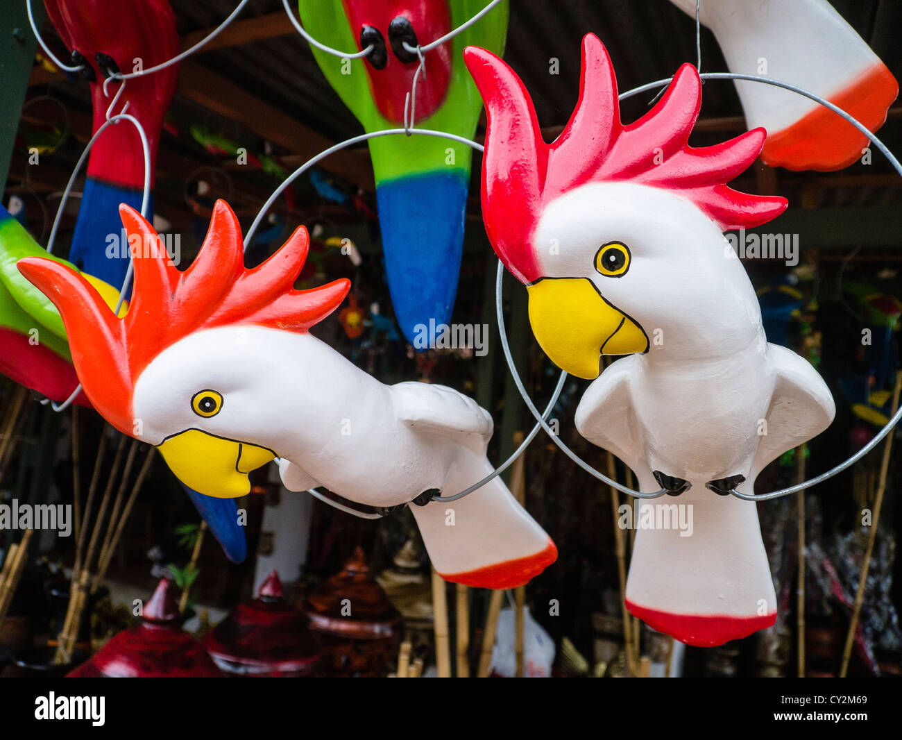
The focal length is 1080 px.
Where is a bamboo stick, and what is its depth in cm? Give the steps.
Position in the image: (520, 590)
Opposite edges: (517, 677), (520, 432)
Size in pixels = √((520 - 517)² + (677 - 432)²) = 245 px
Actual size ≈ 23.6 cm
Depth = focal length × actual size / size in pixels = 1080 × 23.6 / 245 = 104.0 cm
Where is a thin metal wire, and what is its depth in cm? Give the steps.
Position in the image: (143, 211)
Opposite edges: (65, 409), (125, 84)
Size in pixels = √((125 - 65)² + (409 - 84)²) = 330 px
Actual size ≈ 23.8 cm
Depth = focal length × actual size / size in pixels = 1080 × 23.8 / 330 = 77.9 cm
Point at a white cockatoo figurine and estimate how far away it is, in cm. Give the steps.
Position in the image: (658, 314)
Opposite edges: (586, 39), (753, 630)
Size in pixels = √((753 - 586)² + (630 - 39)²) = 614 px
Actual size ≈ 34.8 cm
Depth = focal length × actual size / size in pixels = 1080 × 34.8 / 614 = 61.2 cm
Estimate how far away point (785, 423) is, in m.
0.666
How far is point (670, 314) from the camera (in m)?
0.602
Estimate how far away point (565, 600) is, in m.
1.255
